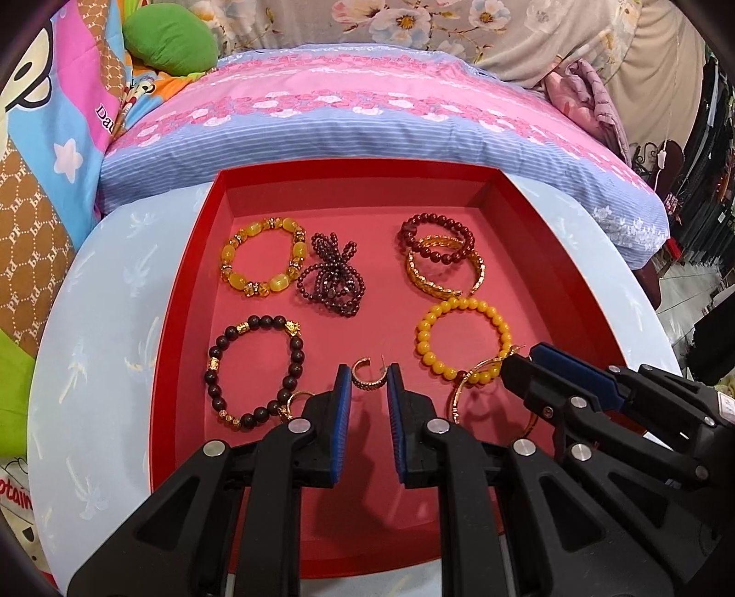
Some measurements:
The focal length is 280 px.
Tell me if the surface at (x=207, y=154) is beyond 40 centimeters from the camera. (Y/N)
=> N
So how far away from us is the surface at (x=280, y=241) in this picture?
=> around 20.4 centimeters
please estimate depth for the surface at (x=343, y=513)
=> around 10.9 centimeters
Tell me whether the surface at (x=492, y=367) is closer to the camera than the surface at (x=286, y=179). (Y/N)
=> Y
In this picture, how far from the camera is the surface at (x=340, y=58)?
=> around 58.8 centimeters
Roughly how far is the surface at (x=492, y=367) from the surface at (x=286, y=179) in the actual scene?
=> around 19.7 centimeters
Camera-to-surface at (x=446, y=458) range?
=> around 6.5 centimeters
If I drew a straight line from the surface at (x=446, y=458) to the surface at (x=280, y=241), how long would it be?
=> around 18.5 centimeters
